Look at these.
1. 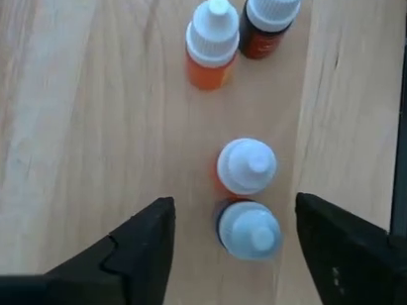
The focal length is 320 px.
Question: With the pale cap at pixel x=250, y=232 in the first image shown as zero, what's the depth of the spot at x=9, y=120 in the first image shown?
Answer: Approximately 4.0 cm

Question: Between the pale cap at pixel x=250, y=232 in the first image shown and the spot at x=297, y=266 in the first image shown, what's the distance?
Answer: Approximately 5.1 cm

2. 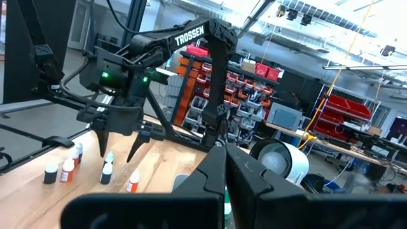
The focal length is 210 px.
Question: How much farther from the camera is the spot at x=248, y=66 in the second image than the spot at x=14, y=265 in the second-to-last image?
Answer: 209.3 cm

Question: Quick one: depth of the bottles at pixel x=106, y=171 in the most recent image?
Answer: Approximately 40.5 cm

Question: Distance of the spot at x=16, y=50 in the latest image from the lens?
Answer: Approximately 204.4 cm

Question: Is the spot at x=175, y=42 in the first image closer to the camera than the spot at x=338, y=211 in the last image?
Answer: Nope

